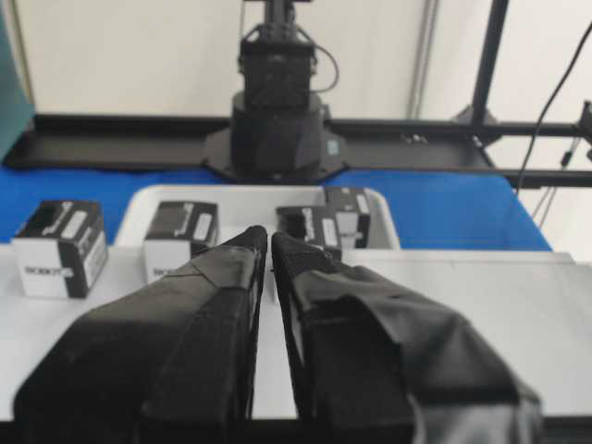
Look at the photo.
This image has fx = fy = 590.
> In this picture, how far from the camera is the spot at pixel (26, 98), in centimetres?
Somewhere near 94.2 cm.
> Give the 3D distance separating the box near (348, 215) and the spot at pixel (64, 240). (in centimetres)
Approximately 31.5 cm.
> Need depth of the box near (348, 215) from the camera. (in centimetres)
Approximately 64.7 cm.
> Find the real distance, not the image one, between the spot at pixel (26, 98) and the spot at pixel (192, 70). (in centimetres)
Roughly 67.7 cm in a straight line.
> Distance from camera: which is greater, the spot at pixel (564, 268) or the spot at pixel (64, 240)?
The more distant is the spot at pixel (564, 268).
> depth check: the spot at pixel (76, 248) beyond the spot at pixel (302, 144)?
no
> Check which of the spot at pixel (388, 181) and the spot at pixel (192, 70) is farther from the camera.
The farther one is the spot at pixel (192, 70).
